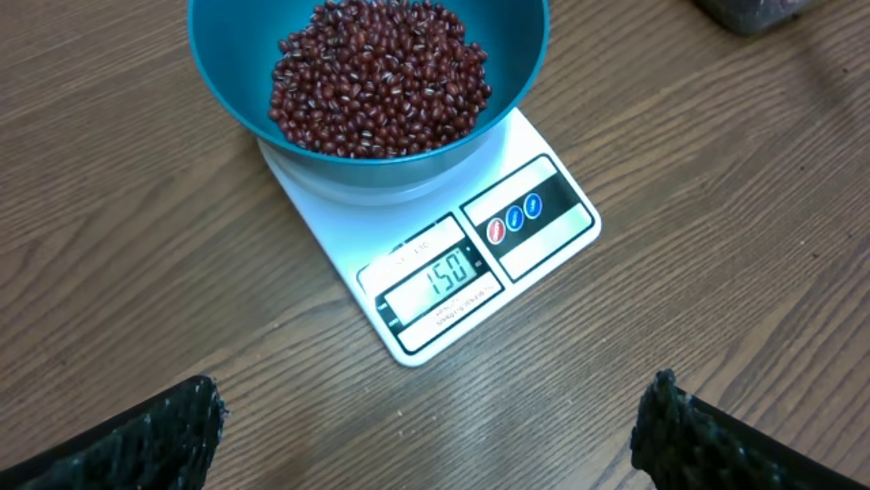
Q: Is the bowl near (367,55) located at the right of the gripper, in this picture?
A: no
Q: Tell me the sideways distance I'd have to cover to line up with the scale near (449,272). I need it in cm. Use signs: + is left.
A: -0.8
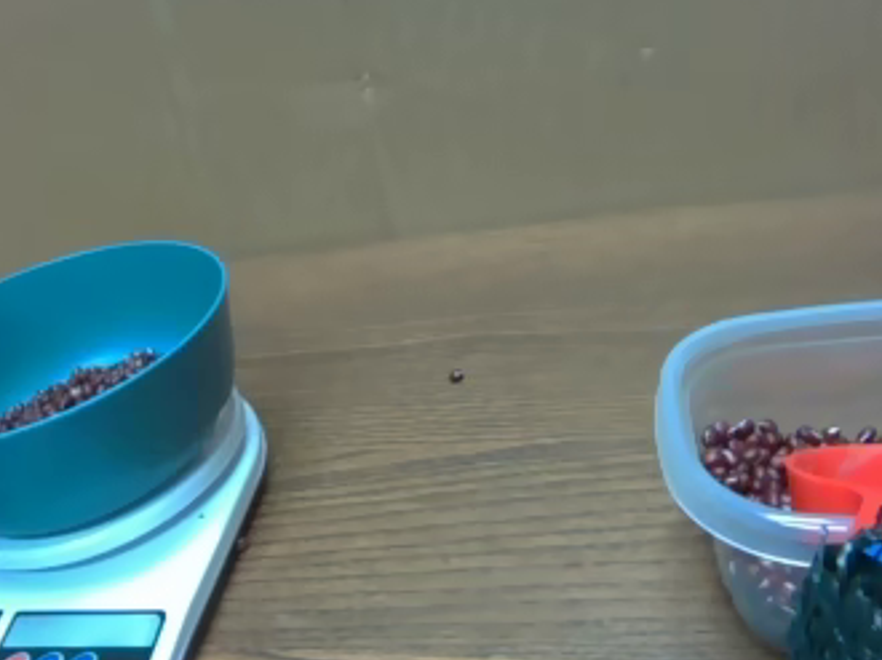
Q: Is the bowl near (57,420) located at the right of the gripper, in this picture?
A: no
